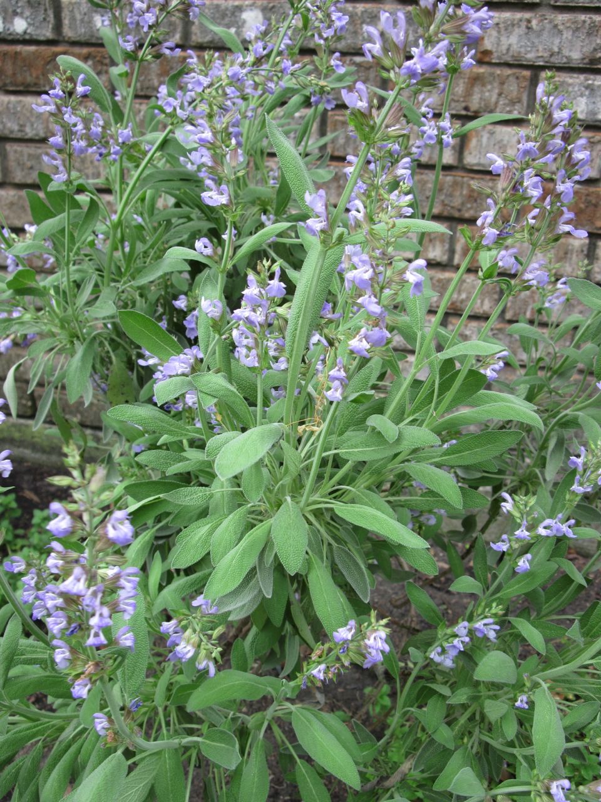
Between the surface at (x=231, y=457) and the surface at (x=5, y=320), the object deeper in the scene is the surface at (x=5, y=320).
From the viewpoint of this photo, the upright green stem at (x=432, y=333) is 30.0 inches away.
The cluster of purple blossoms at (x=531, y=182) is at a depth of 29.1 inches.
